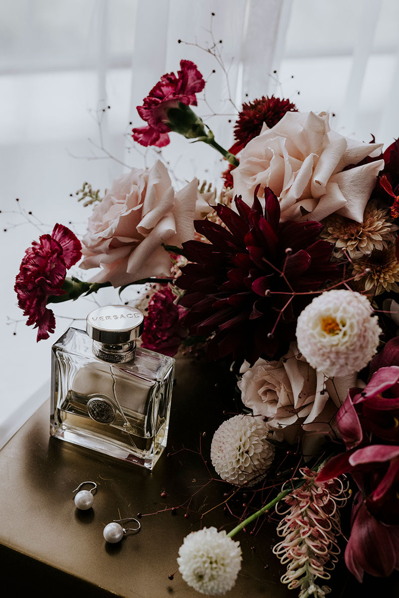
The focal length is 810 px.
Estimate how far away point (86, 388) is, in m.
0.523
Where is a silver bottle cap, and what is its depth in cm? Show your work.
Pixel: (114, 324)
Endpoints: (86, 326), (143, 323)
Apparent size = √((143 - 86)² + (326 - 323)²) = 57 px
Real size ≈ 3.5 cm
Depth = focal length · real size / apparent size = 810 · 3.5 / 57 = 49.7 cm
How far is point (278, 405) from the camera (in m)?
0.479
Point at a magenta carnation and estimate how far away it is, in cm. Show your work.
Pixel: (45, 275)
Endpoints: (38, 340), (62, 224)
Apparent size = √((62 - 38)² + (340 - 224)²) = 118 px
Real size ≈ 7.3 cm
Depth = focal length · real size / apparent size = 810 · 7.3 / 118 = 50.1 cm
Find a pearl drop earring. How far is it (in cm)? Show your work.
Pixel: (118, 530)
Endpoints: (104, 536), (139, 521)
Apparent size = √((139 - 104)² + (536 - 521)²) = 38 px
Real size ≈ 2.2 cm
Depth = focal length · real size / apparent size = 810 · 2.2 / 38 = 46.9 cm
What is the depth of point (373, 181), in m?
0.485
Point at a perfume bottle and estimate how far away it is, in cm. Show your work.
Pixel: (111, 387)
Endpoints: (92, 312), (130, 461)
Apparent size = √((130 - 92)² + (461 - 312)²) = 154 px
Real size ≈ 9.9 cm
Depth = focal length · real size / apparent size = 810 · 9.9 / 154 = 52.1 cm
